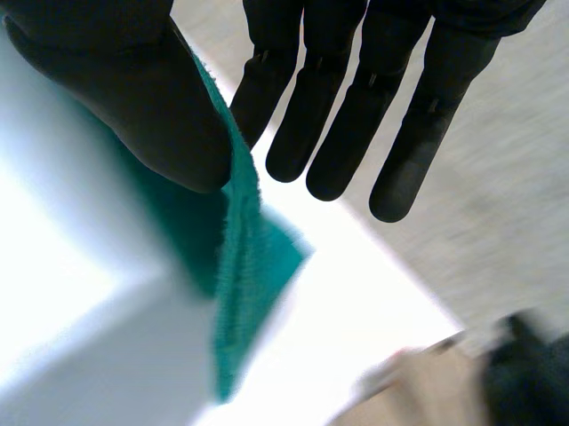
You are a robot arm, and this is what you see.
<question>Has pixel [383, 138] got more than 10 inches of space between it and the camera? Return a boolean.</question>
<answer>True</answer>
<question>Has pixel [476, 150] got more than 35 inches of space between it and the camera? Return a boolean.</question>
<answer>False</answer>
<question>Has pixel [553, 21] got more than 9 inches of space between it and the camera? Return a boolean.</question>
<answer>True</answer>
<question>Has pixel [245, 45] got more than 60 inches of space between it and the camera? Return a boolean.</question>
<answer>False</answer>
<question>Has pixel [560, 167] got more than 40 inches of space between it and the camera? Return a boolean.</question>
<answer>False</answer>
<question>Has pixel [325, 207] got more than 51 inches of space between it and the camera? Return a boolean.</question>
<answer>False</answer>
